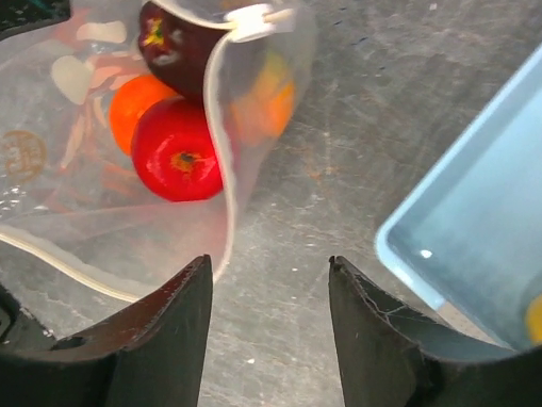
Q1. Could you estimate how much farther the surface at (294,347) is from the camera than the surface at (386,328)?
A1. about 12 inches

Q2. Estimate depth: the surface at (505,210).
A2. about 14 inches

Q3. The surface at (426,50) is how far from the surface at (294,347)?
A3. about 11 inches

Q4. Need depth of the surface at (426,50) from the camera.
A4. about 14 inches

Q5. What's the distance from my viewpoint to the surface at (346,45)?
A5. about 15 inches

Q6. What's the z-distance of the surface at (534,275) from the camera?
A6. about 13 inches

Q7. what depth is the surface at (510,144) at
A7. about 14 inches

